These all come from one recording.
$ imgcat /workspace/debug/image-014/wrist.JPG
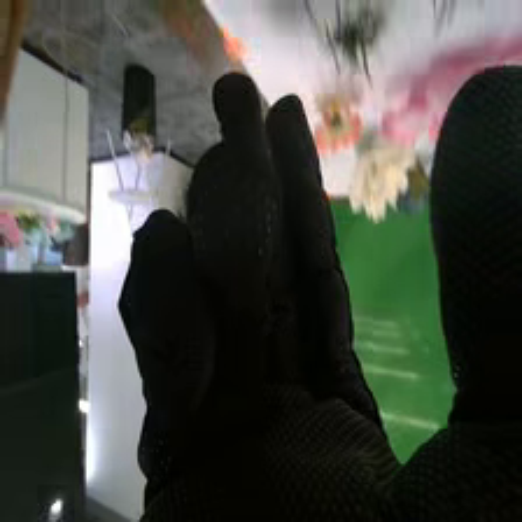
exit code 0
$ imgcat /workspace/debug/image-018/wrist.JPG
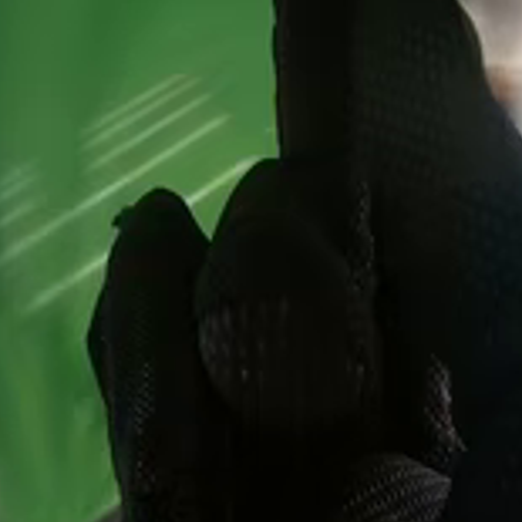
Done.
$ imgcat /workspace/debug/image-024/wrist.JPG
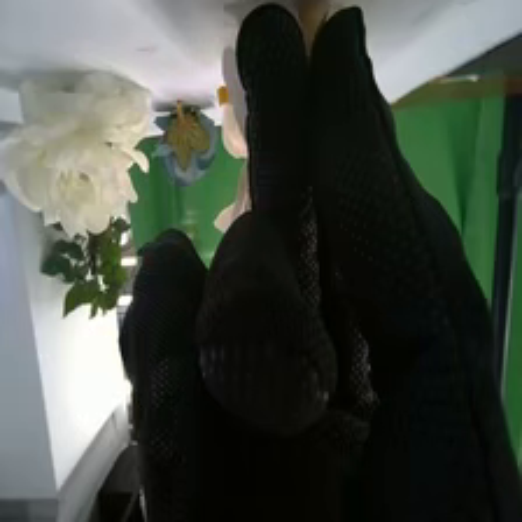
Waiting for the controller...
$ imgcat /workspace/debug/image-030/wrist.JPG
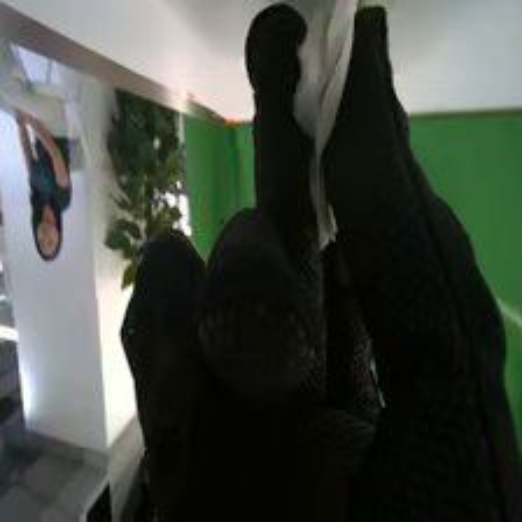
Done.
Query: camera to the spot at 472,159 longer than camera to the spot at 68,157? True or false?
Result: False.
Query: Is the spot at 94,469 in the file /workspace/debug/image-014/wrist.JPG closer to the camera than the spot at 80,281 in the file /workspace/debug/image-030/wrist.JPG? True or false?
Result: False.
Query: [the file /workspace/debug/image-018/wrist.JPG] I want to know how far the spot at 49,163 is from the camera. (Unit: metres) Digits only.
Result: 1.20
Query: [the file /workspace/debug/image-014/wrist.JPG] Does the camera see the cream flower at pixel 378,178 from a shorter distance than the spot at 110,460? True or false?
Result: True.
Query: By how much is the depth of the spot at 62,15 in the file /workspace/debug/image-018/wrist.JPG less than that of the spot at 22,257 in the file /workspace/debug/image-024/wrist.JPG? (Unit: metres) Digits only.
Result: 1.14
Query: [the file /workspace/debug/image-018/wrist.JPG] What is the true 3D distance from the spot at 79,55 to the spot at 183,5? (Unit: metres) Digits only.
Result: 0.31
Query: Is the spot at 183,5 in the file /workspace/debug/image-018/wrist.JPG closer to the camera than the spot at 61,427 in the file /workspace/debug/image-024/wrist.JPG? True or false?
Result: True.
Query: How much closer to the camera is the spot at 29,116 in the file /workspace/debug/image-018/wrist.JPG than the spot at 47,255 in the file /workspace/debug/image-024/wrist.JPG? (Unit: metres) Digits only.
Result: 1.29
